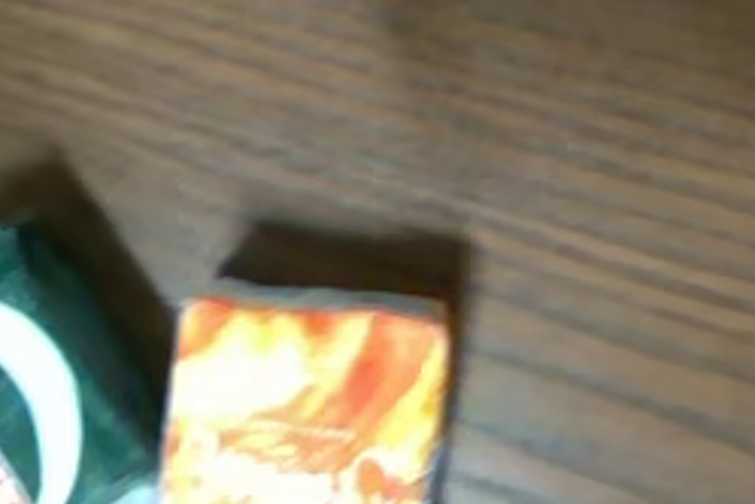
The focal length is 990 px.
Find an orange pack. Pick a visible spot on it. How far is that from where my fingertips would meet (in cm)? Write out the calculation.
Where the fingertips would meet: at (362, 499), depth ≈ 9.5 cm
Orange pack: at (307, 371), depth ≈ 18.8 cm
Forward = object depth - fingertip depth = 18.8 - 9.5 = 9.3 cm
Right of the fingertips ≈ -1.1 cm
Down from the fingertips ≈ 1.0 cm
Distance = √(forward² + right² + down²) = √(9.3² + (-1.1)² + 1.0²) = 9.4 cm
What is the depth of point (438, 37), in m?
0.214
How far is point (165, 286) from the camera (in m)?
0.220
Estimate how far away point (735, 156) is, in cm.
20.8
